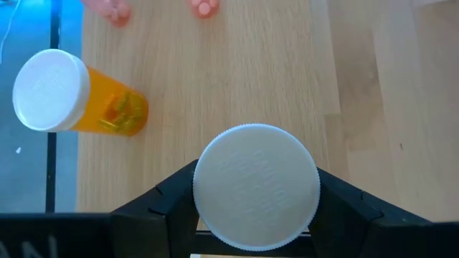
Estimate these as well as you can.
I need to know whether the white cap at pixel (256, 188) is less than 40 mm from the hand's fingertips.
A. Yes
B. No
A
